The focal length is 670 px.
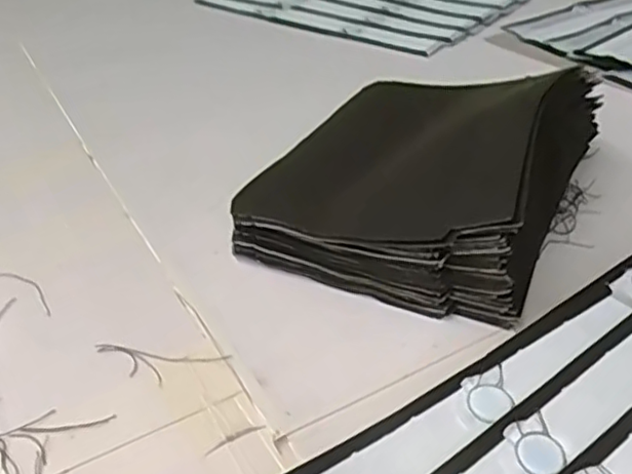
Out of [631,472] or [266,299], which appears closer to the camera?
[631,472]

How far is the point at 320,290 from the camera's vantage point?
436mm

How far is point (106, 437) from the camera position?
35.0 cm

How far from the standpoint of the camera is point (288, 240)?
445 mm

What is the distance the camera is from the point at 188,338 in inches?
15.95

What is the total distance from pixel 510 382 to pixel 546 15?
1.957 ft

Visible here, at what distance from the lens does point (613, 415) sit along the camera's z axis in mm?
313

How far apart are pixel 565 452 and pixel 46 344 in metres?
0.29

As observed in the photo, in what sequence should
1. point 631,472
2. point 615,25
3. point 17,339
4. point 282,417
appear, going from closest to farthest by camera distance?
1. point 631,472
2. point 282,417
3. point 17,339
4. point 615,25

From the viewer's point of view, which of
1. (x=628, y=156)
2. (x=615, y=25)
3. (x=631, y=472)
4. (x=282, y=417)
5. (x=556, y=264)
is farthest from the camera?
(x=615, y=25)

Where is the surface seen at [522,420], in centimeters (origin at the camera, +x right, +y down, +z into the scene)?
(9.8, 8.6, 31.4)

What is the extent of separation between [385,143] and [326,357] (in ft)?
0.60

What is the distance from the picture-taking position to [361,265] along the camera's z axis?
424 millimetres

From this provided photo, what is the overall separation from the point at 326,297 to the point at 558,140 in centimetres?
18.5

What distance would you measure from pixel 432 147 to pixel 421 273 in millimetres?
109

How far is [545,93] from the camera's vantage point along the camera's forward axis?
1.438 feet

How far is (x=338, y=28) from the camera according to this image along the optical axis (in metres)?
0.80

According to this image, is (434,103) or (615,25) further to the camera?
(615,25)

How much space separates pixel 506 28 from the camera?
0.78 meters

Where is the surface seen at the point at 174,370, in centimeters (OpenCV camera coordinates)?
(-8.3, 7.9, 39.0)

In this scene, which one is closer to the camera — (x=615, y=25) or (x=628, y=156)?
(x=628, y=156)

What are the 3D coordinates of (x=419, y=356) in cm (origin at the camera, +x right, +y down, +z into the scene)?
(6.1, 7.0, 39.2)

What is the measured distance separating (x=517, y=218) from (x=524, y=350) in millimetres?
75
